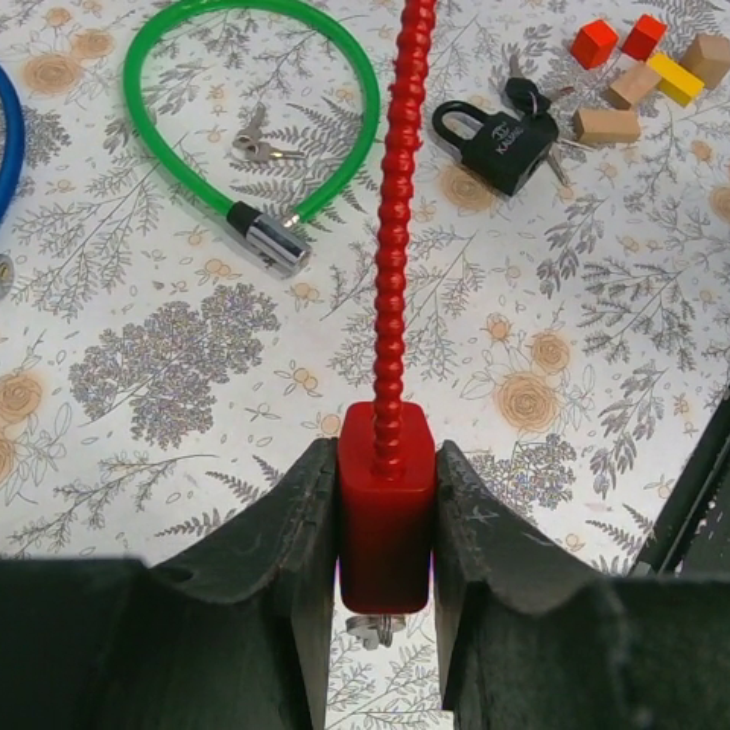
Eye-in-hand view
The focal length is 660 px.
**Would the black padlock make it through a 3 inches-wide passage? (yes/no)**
yes

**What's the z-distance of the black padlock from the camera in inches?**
It's about 18.6 inches away.

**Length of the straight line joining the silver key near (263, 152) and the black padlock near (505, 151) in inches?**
6.9 inches

